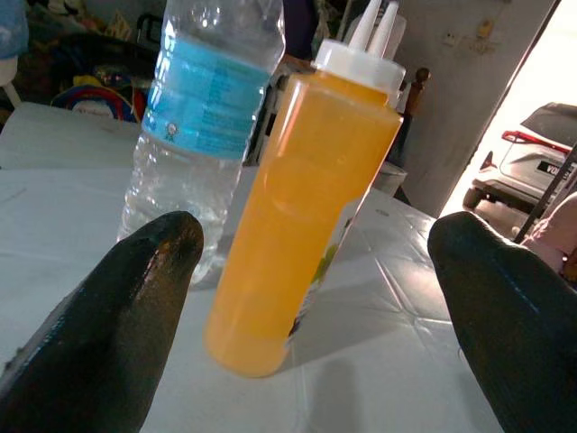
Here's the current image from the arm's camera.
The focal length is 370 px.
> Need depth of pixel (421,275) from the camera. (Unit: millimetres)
397
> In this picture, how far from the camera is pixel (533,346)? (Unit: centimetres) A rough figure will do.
6
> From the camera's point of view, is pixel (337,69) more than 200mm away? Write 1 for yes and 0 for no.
0
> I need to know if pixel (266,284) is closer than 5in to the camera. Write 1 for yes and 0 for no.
0
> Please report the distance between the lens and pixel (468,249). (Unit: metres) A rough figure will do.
0.08
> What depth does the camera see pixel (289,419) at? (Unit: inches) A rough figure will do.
7
